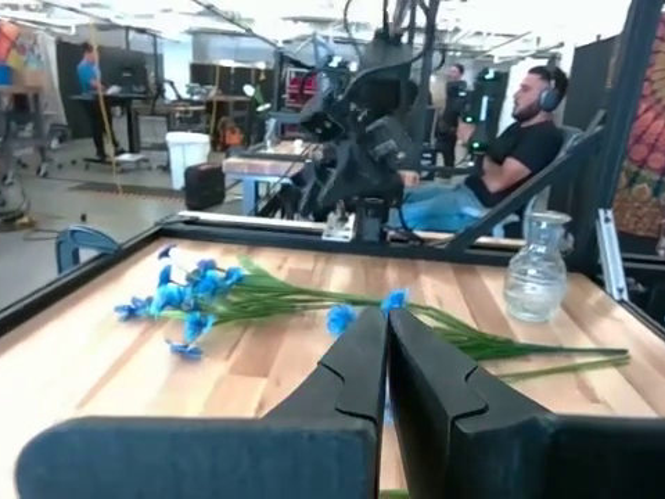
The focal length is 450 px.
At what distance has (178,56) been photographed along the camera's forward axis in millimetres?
5370

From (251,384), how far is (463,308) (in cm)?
30.9

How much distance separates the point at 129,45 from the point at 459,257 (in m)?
5.749

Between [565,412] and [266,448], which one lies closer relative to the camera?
[266,448]

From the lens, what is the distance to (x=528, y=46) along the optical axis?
361.8 cm

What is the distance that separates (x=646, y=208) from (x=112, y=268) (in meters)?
3.213

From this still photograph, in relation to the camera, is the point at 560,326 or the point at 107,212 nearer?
the point at 560,326

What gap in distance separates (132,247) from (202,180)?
359.1cm

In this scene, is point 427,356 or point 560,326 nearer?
point 427,356

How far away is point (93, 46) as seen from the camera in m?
5.108

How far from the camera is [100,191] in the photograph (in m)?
4.857

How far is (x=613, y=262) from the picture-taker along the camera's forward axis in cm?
67.1

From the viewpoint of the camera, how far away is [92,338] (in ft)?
1.534

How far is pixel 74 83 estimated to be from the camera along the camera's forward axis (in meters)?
5.213

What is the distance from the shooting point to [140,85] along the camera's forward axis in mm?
5365

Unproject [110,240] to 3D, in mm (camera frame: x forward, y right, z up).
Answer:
(660, -321, 13)

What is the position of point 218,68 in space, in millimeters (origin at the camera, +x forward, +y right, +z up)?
(5203, -1305, 2072)
